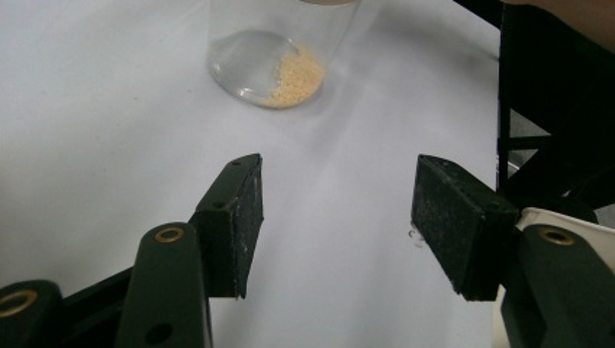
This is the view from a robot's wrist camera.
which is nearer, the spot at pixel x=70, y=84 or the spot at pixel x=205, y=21 the spot at pixel x=70, y=84
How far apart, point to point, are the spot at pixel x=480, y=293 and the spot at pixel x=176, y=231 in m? 0.073 m
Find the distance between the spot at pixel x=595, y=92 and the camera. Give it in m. 0.315 m
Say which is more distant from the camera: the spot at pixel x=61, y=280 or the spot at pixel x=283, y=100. the spot at pixel x=283, y=100
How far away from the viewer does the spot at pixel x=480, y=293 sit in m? 0.075 m
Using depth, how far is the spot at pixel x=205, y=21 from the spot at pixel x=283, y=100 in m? 0.086 m
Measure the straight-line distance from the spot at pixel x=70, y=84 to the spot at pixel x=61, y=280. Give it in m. 0.103 m
